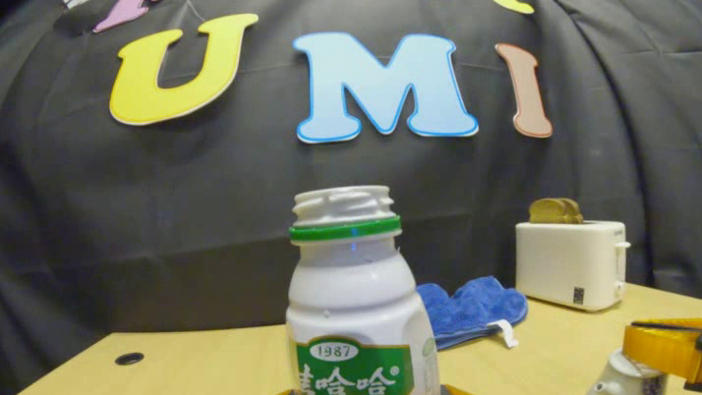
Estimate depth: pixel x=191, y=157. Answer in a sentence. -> In camera coordinates, pixel x=191, y=157 has a depth of 19.6 inches.
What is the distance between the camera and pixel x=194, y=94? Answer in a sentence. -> In camera coordinates, pixel x=194, y=94 has a depth of 19.7 inches.
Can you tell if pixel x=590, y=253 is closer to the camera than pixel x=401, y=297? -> No.
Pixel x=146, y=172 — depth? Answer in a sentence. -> From where the picture was taken, pixel x=146, y=172 is about 18.9 inches away.
